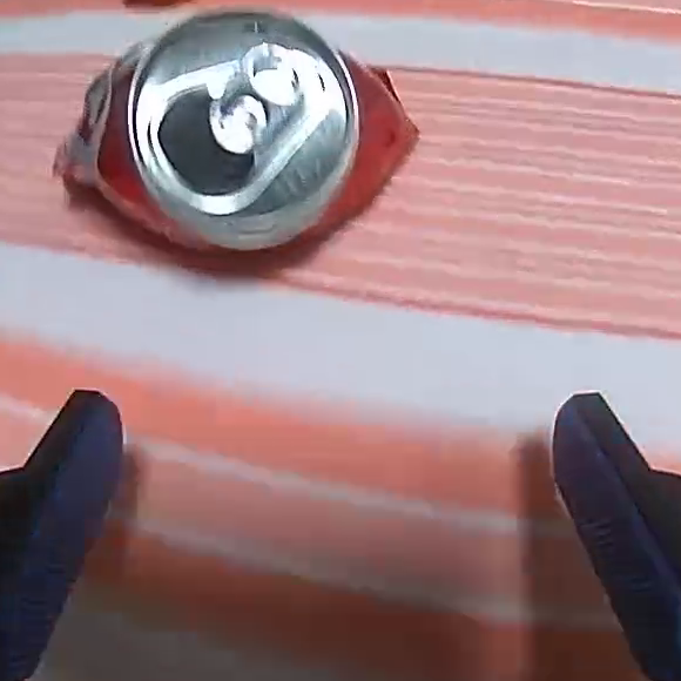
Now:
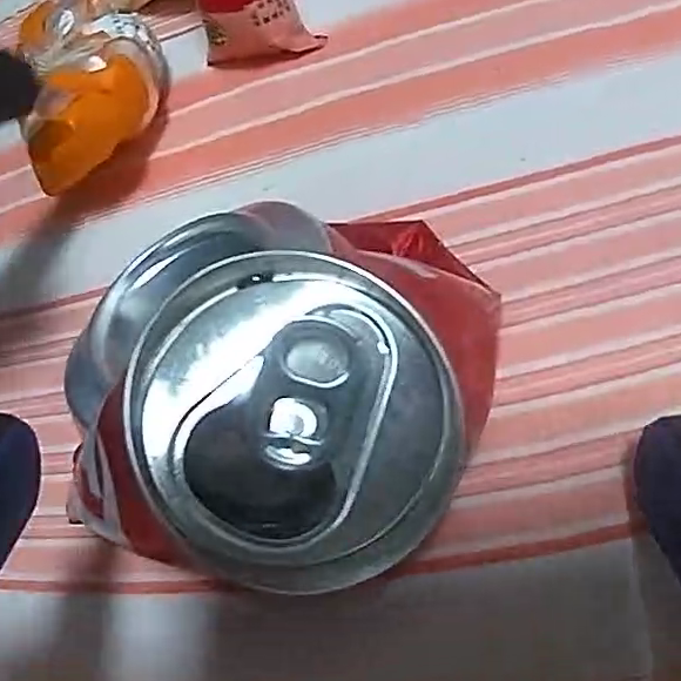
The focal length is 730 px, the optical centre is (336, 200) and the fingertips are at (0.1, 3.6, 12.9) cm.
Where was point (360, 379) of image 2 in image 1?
[297, 106]
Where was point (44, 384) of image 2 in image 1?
[69, 101]
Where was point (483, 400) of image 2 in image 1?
[374, 183]
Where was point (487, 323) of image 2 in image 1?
[398, 136]
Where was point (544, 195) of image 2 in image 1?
[480, 87]
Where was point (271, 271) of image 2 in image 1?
[265, 28]
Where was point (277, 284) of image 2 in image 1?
[266, 36]
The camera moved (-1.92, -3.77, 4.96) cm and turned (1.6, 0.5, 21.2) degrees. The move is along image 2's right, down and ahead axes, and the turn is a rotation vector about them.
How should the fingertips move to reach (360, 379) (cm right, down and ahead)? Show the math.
In image 1: (297, 106)
Lens distortion: small
Corrected for the turn = (297, 106) rotated by (-1.6, -0.5, -21.2) degrees = (263, 148)
Disparity in y = 148 − 379 = -231 px
Pixels from centre = 148 − 200 = -52 px
Depth = (focal length × move down − pixels from centre × move ahead) / disparity = (730 × (-3.77) − (-52) × 4.96) / (-231) = (-2752.1 − (-257.92)) / (-231) = -2494.18 / (-231) = 10.8 cm
Right of the camera = (x − centre x) × depth / focal length = (360 − 336) × 10.8 / 730 = 0.4 cm
Down from the camera = (y − centre y) × depth / focal length = (379 − 200) × 10.8 / 730 = 2.6 cm
From the fingertips = (right, down, depth) − fingertips = (0.4, 2.6, 10.8) − (0.1, 3.6, 12.9) = (0.3, -1.0, -2.1) cm
Between the fingers? maybe
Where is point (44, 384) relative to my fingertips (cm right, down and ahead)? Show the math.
In image 1: (69, 101)
Lens distortion: too large to triangulate
Depth ≈ 17.1 cm
Right of the camera ≈ -7.4 cm
Down from the camera ≈ 4.7 cm
From the fingertips = (right, down, depth) − fingertips = (-7.4, 4.7, 17.1) − (0.1, 3.6, 12.9) = (-7.5, 1.1, 4.2) cm
Between the fingers? no
